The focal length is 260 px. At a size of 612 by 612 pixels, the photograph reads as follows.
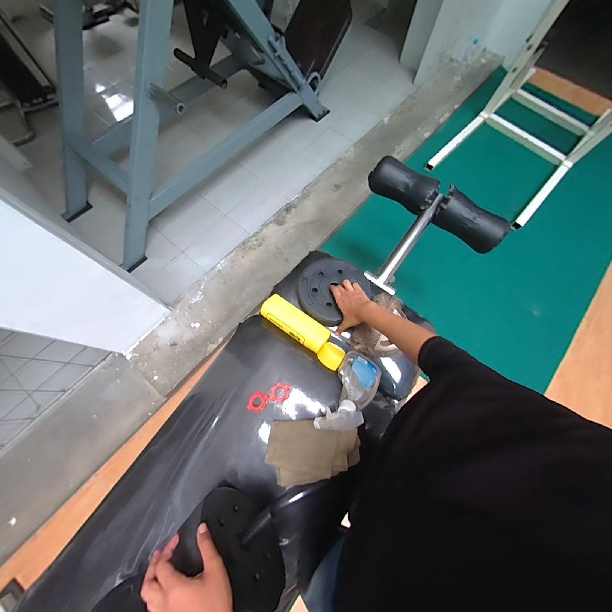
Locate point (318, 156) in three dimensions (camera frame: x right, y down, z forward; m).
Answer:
(0.094, -1.148, 1.984)

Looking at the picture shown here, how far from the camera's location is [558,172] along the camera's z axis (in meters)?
1.701

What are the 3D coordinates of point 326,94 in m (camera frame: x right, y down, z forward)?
(0.164, -1.698, 2.066)

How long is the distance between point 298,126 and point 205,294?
1660 millimetres

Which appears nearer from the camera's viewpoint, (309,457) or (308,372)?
(309,457)

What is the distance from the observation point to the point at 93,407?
1.144 meters

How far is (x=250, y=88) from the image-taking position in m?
2.104

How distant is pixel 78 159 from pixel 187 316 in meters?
1.242

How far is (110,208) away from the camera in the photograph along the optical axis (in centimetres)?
179.6

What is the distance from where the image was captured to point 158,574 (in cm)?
33.2

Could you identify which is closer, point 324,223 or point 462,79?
point 324,223

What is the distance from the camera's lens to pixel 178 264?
1631 mm

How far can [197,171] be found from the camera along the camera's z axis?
1.708m

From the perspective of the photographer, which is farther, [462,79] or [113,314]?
[462,79]

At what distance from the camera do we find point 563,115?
1.771 m

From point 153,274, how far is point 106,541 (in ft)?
4.384

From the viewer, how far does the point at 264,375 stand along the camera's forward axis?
673 millimetres

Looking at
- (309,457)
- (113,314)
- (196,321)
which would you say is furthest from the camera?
(196,321)

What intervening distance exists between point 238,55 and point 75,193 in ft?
4.840

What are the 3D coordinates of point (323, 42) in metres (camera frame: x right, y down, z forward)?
(0.126, -1.897, 1.854)

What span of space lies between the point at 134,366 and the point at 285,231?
101.5 centimetres

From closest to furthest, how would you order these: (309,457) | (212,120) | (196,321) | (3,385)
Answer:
(309,457), (196,321), (3,385), (212,120)

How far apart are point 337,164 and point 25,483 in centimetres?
216.7
